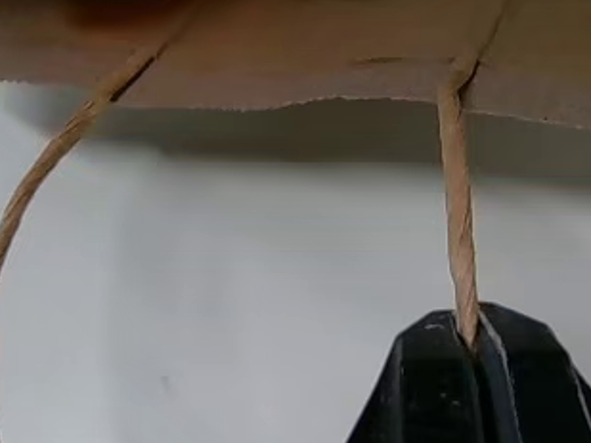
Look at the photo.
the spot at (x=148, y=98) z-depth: 150 millimetres
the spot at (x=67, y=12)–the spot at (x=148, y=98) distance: 39 millimetres
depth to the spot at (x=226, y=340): 146 millimetres
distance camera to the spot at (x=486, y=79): 123 millimetres
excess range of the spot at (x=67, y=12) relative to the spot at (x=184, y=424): 35 millimetres
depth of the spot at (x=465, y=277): 89 millimetres
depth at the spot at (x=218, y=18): 163 millimetres
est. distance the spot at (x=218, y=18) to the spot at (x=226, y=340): 67 millimetres
